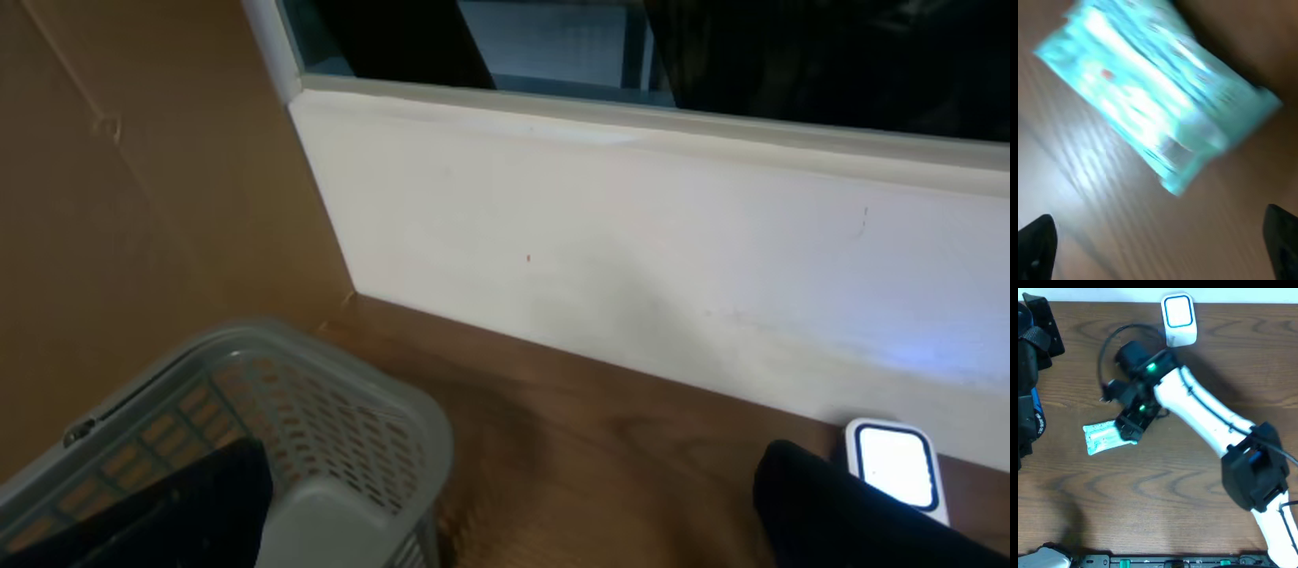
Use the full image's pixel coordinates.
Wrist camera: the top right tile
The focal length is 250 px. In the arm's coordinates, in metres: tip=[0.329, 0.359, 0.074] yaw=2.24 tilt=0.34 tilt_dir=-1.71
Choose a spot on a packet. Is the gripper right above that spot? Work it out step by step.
Packet: at (1152, 100)
Where the gripper would land: (1178, 177)
Error right in the image ≈ -0.015 m
Error up in the image ≈ 0.047 m
Image right, in the arm's axes = (cos(yaw), sin(yaw)) = (cos(2.24), sin(2.24)) = (-0.620, 0.784)
Image up, in the arm's axes = (-sin(yaw), cos(yaw)) = (-0.784, -0.620)
Move = error right × image right + error up × image up = -0.015 × (-0.620, 0.784) + 0.047 × (-0.784, -0.620) = (-0.028, -0.041) m
Target = tip + move = (0.329, 0.359) + (-0.028, -0.041) = (0.301, 0.318) m
Distance to move = √((-0.028)² + (-0.041)²) = 0.050 m
Lined up (within 0.02 m)? 0.050 ≥ 0.02, so no
